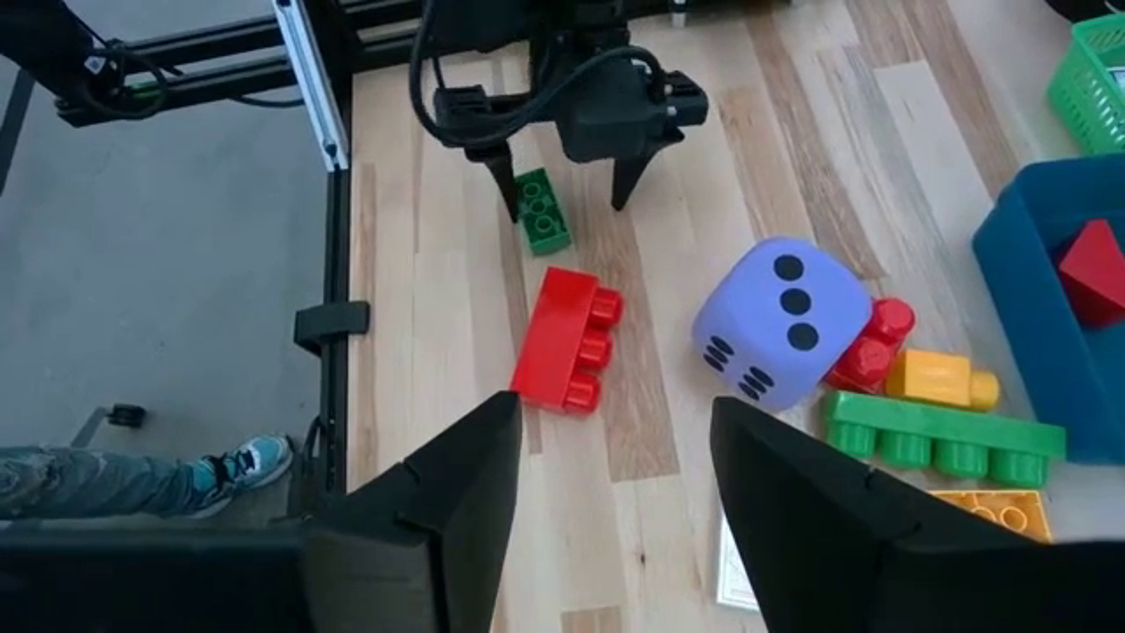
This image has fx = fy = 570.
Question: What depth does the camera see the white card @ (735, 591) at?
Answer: 13.1 in

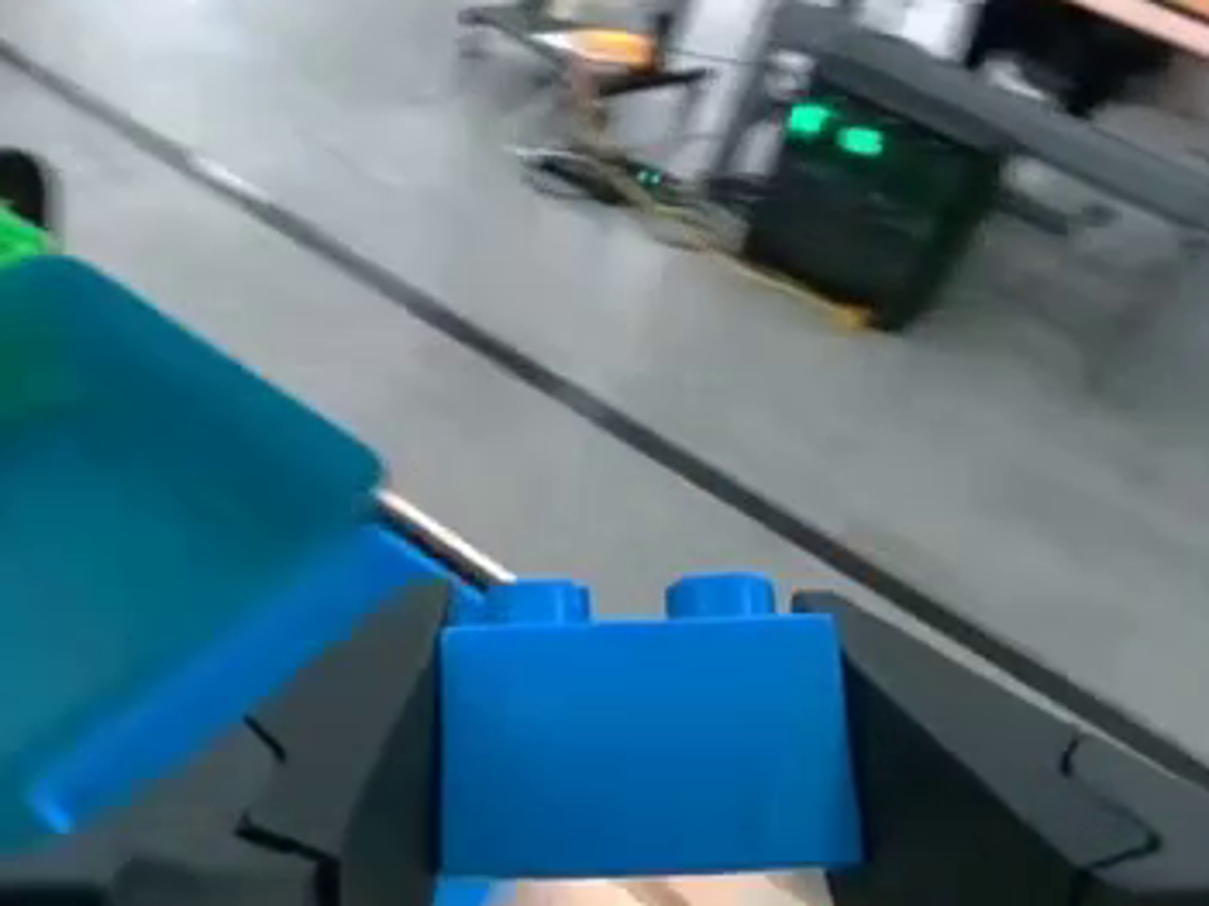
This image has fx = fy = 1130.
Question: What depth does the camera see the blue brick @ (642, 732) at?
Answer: 3.4 in

